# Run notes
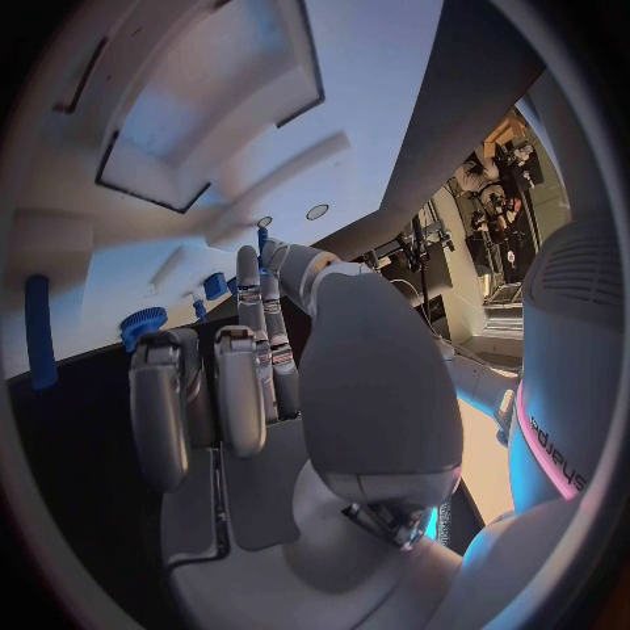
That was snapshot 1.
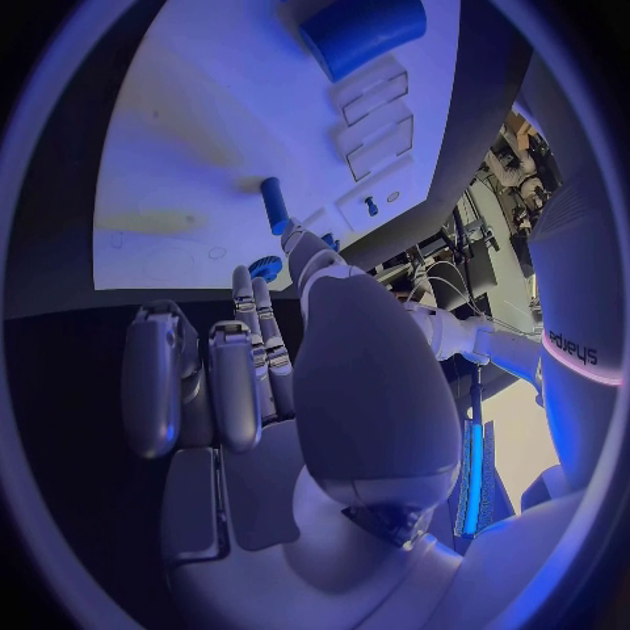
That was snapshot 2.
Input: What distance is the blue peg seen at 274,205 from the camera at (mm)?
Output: 128 mm
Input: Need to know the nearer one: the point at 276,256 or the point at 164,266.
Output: The point at 164,266
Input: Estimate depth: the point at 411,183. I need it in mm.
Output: 217 mm
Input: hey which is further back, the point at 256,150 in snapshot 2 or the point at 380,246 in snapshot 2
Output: The point at 380,246 in snapshot 2
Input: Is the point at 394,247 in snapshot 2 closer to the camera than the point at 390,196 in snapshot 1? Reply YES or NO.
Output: NO
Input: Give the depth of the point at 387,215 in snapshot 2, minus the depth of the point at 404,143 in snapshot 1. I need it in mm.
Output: 186 mm
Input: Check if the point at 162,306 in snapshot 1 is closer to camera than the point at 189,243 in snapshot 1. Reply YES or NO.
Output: NO
